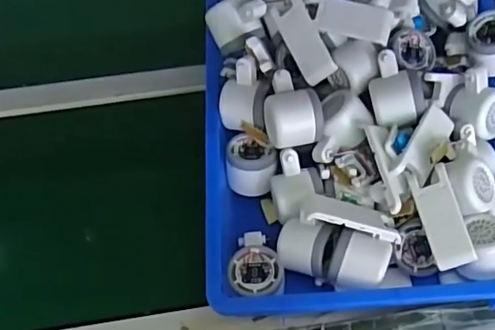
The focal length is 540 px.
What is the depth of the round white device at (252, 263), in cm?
57.5
